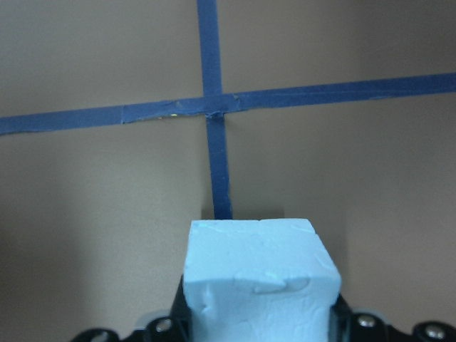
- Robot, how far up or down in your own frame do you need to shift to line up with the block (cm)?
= 2.2 up
